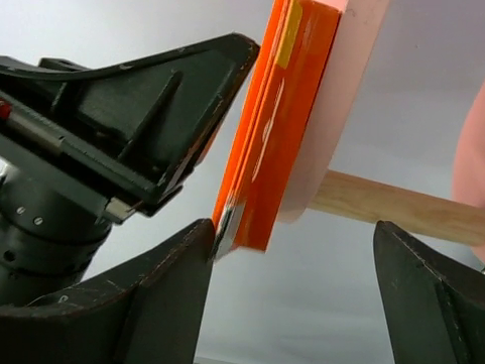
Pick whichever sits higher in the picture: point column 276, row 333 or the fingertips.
The fingertips are higher in the picture.
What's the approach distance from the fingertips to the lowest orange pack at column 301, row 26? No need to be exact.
Around 4 centimeters forward.
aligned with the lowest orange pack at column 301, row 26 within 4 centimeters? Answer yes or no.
no
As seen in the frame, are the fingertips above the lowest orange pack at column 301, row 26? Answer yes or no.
No.
